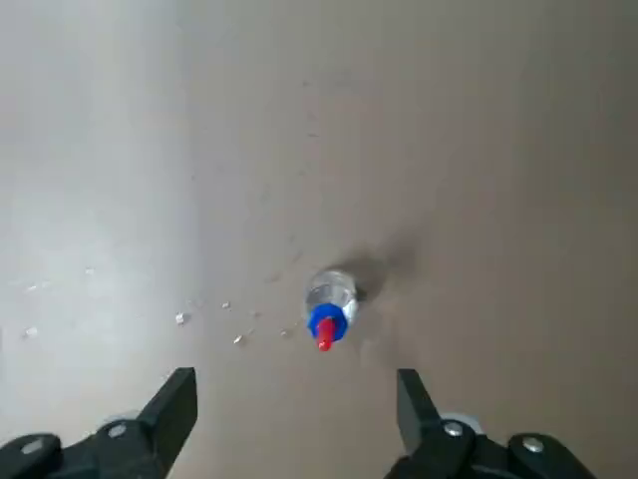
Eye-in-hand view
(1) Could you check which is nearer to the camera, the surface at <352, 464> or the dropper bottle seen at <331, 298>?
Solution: the dropper bottle seen at <331, 298>
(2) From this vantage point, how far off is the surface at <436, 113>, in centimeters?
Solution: Somewhere near 41.5 centimeters.
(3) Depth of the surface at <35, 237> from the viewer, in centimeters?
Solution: About 45.2 centimeters from the camera.
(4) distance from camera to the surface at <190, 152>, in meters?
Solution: Maybe 0.430 meters.
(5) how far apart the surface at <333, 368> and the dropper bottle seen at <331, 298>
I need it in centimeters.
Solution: Somewhere around 14.7 centimeters.
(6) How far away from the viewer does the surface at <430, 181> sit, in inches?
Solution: Maybe 16.9 inches.
